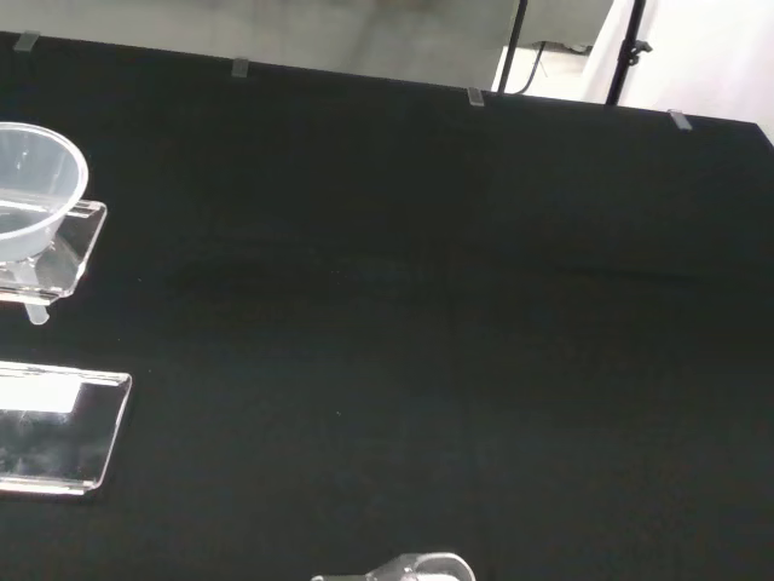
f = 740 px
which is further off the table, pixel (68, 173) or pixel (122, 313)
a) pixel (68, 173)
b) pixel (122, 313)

a)

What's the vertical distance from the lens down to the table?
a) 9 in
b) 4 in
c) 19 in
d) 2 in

c)

